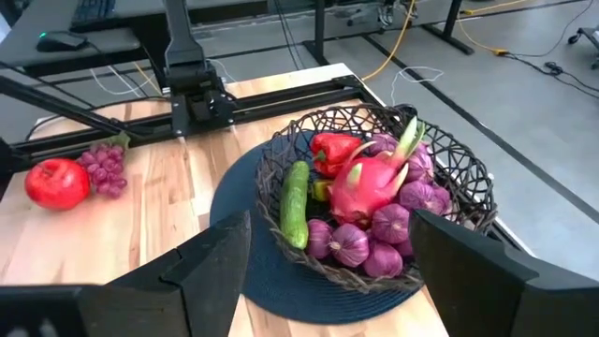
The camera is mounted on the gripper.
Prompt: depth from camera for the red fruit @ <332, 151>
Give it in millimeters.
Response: It's roughly 461 millimeters from the lens.

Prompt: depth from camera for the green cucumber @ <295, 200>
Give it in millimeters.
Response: It's roughly 390 millimeters from the lens.

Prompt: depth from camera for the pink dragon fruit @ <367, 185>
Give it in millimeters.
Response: It's roughly 387 millimeters from the lens.

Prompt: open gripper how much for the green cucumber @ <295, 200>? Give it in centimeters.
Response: About 3.4 centimeters.

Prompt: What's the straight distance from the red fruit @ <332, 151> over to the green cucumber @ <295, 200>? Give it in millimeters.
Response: Approximately 112 millimeters.

